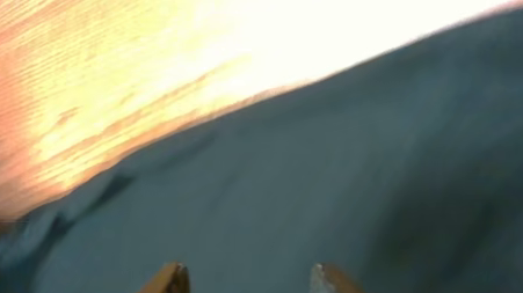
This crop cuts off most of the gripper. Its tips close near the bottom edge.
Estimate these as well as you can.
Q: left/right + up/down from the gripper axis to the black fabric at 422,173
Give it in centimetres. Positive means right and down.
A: +8.8, +2.1
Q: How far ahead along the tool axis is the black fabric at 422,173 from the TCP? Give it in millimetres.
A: 97
